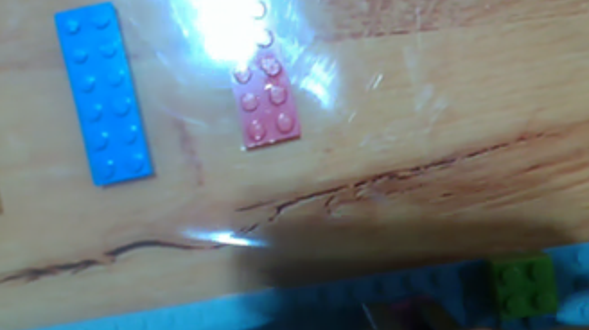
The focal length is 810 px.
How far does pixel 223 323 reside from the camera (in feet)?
0.761

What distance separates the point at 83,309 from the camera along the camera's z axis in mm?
231

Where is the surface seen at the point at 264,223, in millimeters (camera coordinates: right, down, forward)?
(-9, 17, 233)

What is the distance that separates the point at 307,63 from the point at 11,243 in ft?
0.323

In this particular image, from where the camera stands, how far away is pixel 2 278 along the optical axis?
9.02 inches

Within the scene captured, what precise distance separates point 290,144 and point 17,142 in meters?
0.077

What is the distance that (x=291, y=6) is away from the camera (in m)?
0.230

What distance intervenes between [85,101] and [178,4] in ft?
0.125

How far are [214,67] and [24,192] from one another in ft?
0.212

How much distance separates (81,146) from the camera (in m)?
0.228

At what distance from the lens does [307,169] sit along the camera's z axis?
0.764 feet

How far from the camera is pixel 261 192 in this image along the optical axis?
9.15 inches

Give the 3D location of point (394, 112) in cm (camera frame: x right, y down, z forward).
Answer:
(2.9, -1.5, 23.4)

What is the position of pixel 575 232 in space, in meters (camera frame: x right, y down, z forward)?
(0.081, 0.019, 0.238)

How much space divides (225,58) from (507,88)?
8.1 cm

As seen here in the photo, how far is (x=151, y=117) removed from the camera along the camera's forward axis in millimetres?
229

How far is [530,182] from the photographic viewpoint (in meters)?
0.237
